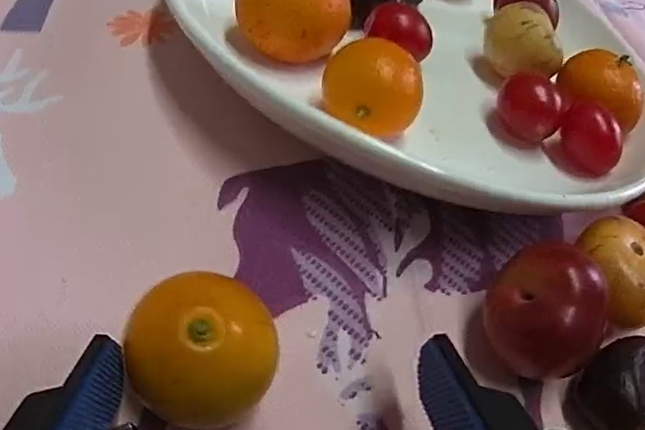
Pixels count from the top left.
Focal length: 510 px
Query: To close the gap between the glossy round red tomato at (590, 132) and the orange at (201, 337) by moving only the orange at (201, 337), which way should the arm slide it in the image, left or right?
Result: Right.
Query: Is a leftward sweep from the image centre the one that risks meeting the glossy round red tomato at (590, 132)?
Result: No.
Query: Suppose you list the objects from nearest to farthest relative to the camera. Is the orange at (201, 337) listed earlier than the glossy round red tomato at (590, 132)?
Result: Yes.
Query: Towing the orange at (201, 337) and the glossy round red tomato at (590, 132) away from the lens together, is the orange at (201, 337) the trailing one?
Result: Yes.
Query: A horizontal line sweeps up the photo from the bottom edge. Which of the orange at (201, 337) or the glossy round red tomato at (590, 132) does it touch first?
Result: The orange.
